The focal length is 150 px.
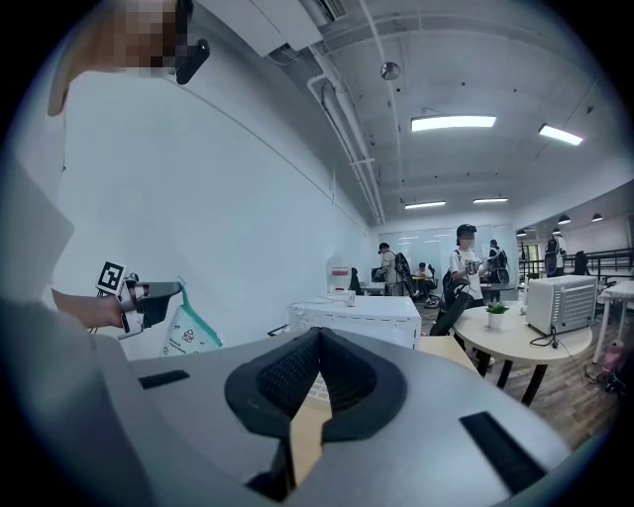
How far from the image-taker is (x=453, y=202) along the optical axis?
392.5 cm

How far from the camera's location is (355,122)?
1384mm

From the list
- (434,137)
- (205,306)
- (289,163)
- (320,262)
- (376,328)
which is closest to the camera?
(376,328)

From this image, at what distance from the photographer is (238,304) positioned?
2.631 ft

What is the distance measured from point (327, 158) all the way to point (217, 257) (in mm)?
2239

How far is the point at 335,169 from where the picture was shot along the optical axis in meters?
2.47

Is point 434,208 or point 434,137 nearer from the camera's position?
point 434,137

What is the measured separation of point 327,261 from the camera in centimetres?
191.9

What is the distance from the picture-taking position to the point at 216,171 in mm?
699

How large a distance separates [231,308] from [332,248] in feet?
5.17

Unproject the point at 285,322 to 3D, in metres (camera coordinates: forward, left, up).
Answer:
(1.155, 0.267, -0.560)

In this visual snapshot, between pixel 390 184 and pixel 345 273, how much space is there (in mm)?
4110

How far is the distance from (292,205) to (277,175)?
0.30 metres

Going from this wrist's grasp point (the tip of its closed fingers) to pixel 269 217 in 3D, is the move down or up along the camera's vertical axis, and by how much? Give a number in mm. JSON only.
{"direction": "up", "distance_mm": 333}

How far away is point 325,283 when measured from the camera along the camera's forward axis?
1853 millimetres

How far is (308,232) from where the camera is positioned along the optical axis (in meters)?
1.56

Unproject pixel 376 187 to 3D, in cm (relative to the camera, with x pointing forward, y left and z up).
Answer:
(286.0, -122.4, 139.6)

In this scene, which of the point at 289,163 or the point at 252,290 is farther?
the point at 289,163

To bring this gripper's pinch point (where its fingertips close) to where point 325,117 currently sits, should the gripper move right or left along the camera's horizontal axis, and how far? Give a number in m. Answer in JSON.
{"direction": "right", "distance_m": 0.121}

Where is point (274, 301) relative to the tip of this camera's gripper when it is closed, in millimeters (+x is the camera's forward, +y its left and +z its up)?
(966, 319, -302)

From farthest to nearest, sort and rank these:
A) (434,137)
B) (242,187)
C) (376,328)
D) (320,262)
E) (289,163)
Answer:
(434,137) → (320,262) → (289,163) → (242,187) → (376,328)

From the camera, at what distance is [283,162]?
1.24m

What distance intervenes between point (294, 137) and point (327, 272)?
5.429ft

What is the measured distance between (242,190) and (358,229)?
10.321 feet

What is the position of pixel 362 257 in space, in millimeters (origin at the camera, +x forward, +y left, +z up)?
(3828, -1146, -95)

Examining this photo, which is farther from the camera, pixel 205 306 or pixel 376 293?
pixel 376 293

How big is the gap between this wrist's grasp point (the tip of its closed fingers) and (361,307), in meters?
0.45
